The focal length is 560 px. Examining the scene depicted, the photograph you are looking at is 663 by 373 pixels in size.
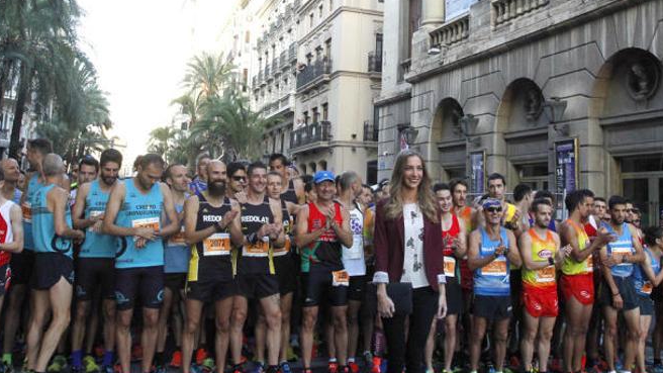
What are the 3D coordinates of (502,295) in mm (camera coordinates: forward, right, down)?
(6216, 1914, 1220)

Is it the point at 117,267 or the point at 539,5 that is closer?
the point at 117,267

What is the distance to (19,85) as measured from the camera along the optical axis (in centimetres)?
2077

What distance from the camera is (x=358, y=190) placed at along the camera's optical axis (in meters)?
6.69

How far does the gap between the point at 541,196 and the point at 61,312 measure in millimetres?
5225

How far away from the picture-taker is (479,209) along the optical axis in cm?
659

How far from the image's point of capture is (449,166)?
19.3 meters

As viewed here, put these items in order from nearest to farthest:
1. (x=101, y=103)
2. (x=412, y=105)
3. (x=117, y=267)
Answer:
(x=117, y=267), (x=412, y=105), (x=101, y=103)

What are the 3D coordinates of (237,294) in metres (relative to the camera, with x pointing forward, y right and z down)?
(5.58, -0.94, 1.08)

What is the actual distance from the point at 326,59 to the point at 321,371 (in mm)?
32802

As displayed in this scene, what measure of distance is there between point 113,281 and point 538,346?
15.4ft

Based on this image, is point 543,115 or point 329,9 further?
point 329,9

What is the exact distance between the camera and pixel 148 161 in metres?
5.59

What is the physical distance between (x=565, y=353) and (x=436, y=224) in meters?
3.16

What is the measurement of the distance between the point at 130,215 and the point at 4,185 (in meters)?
1.80

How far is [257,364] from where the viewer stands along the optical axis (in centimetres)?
620

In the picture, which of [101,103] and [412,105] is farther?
[101,103]

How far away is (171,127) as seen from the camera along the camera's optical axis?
197 feet

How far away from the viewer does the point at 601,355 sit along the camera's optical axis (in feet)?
24.2

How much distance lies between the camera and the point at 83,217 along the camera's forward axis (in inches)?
227

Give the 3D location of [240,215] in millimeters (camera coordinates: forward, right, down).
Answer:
(5583, -911, 293)

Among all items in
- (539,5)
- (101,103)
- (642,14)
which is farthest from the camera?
(101,103)

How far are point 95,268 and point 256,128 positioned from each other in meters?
34.4
